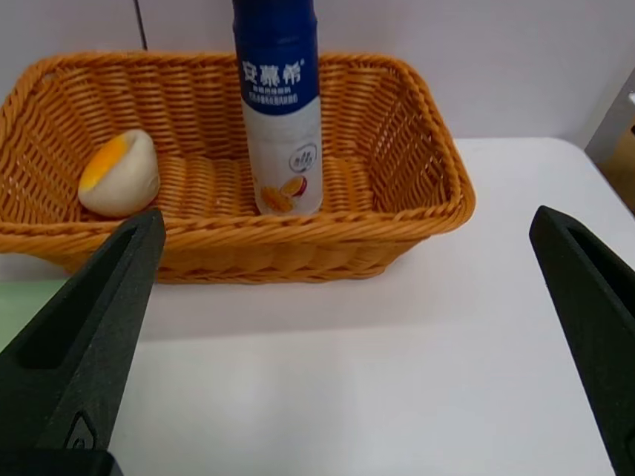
<question>How far does point column 603, row 46 lie from the point of view of this shot in cm? Answer in JSON.</question>
<answer>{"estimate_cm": 43.5}</answer>
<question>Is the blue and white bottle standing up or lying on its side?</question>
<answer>Standing upright</answer>
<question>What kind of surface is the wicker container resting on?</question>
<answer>A smooth white tabletop</answer>
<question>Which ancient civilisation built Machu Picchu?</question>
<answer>The Inca</answer>
<question>please estimate depth for the orange basket at column 212, row 241
(in cm) Answer in JSON.</question>
<answer>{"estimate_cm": 26.0}</answer>
<question>Give me the depth of point column 567, row 266. (in cm) Answer in JSON.</question>
<answer>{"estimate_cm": 11.0}</answer>
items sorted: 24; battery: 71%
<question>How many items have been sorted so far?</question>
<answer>So far, 24 items have been sorted.</answer>
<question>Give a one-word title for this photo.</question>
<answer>Basket</answer>
